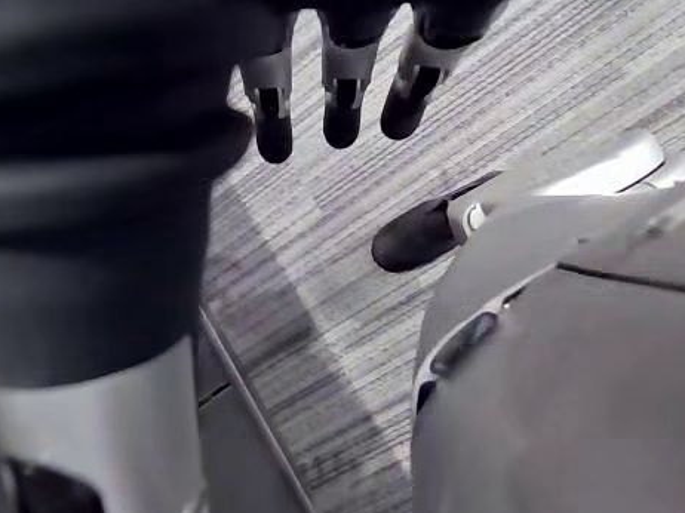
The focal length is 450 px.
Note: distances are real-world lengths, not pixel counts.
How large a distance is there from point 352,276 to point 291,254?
0.092 m

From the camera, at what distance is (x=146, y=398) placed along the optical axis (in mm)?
62

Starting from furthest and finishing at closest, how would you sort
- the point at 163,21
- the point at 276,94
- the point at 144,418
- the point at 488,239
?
the point at 488,239
the point at 276,94
the point at 144,418
the point at 163,21

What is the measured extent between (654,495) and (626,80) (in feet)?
2.021

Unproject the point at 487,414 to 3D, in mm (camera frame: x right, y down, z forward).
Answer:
(32, 36, 110)

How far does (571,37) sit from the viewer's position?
0.570 m

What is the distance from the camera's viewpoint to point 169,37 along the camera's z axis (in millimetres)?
43

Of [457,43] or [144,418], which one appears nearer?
[144,418]

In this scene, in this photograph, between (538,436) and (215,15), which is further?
(538,436)

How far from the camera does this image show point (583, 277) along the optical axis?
12.2cm

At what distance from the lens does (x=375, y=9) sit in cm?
7.6

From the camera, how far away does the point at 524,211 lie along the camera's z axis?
8.43 inches

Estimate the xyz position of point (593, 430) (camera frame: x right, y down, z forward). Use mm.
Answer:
(42, 30, 85)

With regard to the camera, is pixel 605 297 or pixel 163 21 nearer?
pixel 163 21

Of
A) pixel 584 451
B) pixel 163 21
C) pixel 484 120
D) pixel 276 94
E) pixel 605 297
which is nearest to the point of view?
pixel 163 21

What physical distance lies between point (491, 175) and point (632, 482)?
530mm

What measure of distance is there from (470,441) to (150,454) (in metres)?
0.073

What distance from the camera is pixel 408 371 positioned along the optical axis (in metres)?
0.606

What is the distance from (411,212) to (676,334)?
50.1cm

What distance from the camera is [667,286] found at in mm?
98

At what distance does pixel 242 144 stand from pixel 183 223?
0.51 inches

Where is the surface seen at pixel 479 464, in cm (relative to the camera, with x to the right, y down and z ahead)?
(2.9, 4.4, 10.3)

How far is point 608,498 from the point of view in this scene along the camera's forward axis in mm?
76
